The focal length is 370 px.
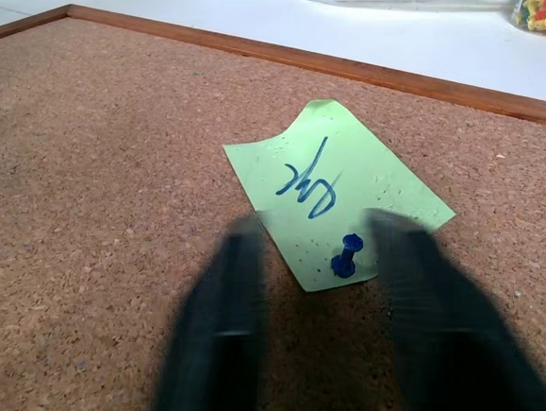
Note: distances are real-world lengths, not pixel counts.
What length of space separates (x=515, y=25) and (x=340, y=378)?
1.009ft

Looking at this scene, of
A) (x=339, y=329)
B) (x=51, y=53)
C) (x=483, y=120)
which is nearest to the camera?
(x=339, y=329)

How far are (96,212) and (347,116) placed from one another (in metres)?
0.11

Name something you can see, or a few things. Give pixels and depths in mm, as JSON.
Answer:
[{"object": "blue pushpin", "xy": [346, 258], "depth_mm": 102}]

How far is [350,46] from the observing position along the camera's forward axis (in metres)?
0.25

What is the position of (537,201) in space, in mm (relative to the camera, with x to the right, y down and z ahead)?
(91, -1, 127)

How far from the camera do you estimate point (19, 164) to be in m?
0.14

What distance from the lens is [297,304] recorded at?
9.9cm

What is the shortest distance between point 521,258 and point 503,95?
0.331 ft

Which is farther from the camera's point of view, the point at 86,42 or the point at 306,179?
the point at 86,42

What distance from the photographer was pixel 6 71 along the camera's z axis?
0.681 ft

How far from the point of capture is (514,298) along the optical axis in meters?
0.10

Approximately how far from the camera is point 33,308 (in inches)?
3.87

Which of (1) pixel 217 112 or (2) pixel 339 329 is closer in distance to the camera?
(2) pixel 339 329

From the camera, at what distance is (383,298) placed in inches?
3.95

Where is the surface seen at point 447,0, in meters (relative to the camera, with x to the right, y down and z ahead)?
(0.143, -0.168, 0.301)

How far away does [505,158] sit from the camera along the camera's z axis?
5.70 inches

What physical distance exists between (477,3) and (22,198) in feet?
1.14
